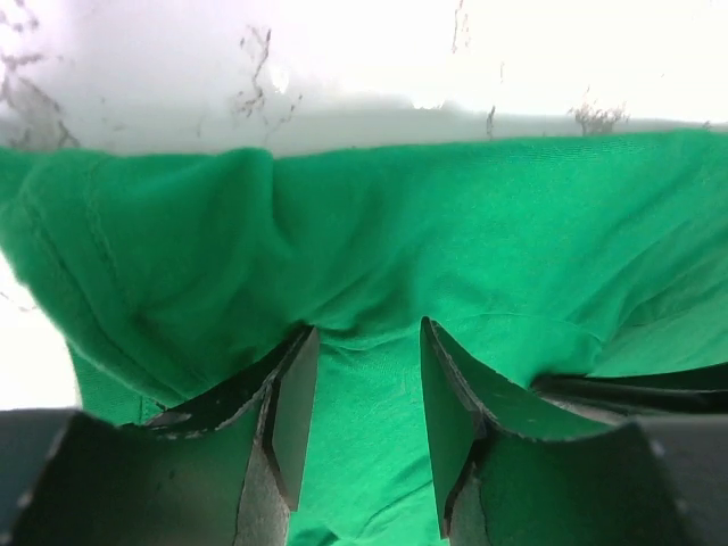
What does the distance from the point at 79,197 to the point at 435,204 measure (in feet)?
0.291

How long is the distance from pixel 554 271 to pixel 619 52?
8.5cm

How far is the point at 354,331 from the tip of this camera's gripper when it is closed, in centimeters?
0.4

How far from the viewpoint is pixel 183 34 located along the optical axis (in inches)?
3.38

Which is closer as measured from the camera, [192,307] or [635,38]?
[192,307]

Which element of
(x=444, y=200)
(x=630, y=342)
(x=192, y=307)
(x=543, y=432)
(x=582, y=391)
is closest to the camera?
(x=543, y=432)

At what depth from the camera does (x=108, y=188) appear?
8.7 cm

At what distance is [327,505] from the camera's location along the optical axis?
0.224 meters

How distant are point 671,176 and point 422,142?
5.01 inches

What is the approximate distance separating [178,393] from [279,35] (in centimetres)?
9.5

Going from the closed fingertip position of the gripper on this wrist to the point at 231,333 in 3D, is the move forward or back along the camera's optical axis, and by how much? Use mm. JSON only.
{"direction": "back", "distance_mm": 26}

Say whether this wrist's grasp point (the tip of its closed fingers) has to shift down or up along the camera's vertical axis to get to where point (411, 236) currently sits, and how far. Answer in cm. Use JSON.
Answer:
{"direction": "up", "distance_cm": 3.0}

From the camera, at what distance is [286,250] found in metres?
0.114

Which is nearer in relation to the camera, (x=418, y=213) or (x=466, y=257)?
(x=418, y=213)

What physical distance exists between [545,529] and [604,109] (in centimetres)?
14.6

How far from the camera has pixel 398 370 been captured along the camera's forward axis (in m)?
0.181

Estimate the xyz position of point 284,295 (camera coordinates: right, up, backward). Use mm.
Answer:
(-24, -6, -124)

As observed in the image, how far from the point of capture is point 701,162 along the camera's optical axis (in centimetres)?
18.9

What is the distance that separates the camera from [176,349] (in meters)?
0.117

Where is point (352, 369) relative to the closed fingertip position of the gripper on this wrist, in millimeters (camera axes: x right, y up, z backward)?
(-5, -17, -17)

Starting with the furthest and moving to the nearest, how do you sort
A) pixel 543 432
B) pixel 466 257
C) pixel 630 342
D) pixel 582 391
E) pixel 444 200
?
pixel 630 342
pixel 582 391
pixel 466 257
pixel 444 200
pixel 543 432

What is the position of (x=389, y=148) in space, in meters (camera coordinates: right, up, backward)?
(0.005, 0.034, -0.119)

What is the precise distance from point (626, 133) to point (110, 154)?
16.5cm

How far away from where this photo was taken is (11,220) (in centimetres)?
8.1

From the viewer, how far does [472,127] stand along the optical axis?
13.1 cm

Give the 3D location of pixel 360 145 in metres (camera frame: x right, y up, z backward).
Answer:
(-0.003, 0.034, -0.118)

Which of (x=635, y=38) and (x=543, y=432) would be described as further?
(x=635, y=38)
